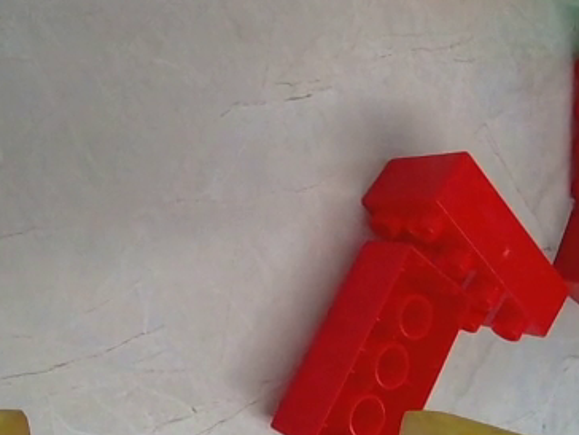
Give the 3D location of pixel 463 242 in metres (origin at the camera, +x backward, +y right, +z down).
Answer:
(-0.186, 0.049, 0.007)

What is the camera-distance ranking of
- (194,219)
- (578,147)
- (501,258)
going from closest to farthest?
(194,219)
(501,258)
(578,147)

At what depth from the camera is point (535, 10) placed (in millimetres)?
251

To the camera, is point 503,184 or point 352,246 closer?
point 352,246

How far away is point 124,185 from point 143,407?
0.193 ft

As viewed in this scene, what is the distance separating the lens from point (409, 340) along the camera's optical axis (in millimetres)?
186

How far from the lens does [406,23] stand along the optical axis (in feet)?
0.701

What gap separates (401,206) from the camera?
18.9 centimetres

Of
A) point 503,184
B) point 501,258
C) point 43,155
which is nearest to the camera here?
point 43,155

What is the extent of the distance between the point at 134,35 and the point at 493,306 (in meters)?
0.131

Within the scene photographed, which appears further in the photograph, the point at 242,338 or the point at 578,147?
the point at 578,147

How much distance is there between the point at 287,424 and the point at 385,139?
0.095 meters

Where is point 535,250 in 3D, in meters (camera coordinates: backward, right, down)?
(-0.200, 0.074, 0.010)

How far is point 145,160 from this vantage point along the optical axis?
162 mm

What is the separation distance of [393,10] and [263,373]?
124mm

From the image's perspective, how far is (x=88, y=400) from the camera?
0.154 meters

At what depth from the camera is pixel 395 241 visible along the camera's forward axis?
7.73 inches

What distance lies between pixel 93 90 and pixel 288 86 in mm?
60

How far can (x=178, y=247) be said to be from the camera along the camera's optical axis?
0.168 m

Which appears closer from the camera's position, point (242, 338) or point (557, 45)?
point (242, 338)

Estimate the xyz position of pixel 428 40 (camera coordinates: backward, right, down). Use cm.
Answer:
(-21.9, 4.7, -6.0)

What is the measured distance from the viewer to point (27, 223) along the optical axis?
0.477ft

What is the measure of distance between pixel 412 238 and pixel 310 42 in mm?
66
